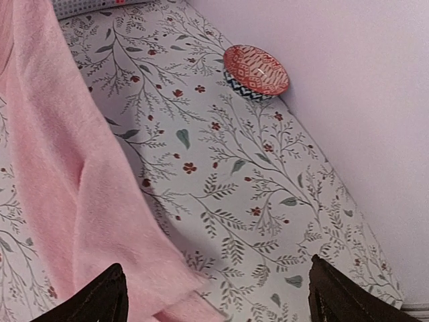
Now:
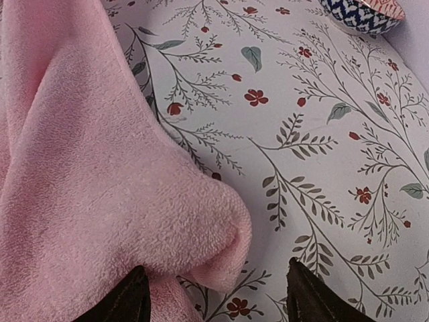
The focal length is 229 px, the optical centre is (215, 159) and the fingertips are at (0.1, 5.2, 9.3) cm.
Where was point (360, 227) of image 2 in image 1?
[256, 228]
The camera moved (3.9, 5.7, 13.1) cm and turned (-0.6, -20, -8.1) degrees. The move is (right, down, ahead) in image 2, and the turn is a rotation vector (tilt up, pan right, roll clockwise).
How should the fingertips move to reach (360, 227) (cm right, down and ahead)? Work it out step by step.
In image 1: (256, 228)
Lens distortion: too large to triangulate
Depth by eye ≈ 13.0 cm
Right of the camera ≈ 10.0 cm
Down from the camera ≈ 4.7 cm
From the fingertips = (right, down, depth) - fingertips = (10.0, 4.7, 13.0) - (0.1, 5.2, 9.3) = (9.9, -0.5, 3.7) cm
If I closed now, would that point be between the fingertips? no
